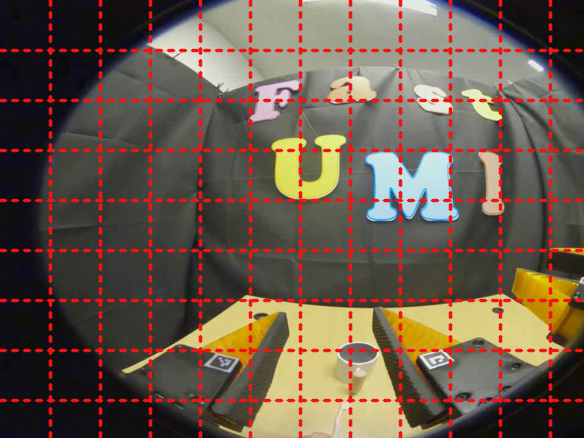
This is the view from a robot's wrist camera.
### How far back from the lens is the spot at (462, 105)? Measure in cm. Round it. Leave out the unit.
50

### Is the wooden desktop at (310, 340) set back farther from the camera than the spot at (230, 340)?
Yes.

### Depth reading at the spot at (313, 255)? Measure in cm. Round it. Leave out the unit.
76

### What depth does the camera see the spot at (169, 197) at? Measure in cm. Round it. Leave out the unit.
82

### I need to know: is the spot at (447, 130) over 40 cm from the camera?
Yes.

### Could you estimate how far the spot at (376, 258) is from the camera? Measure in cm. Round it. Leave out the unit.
67

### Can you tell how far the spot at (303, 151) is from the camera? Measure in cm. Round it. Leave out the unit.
78

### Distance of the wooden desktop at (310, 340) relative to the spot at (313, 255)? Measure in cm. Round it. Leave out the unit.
39

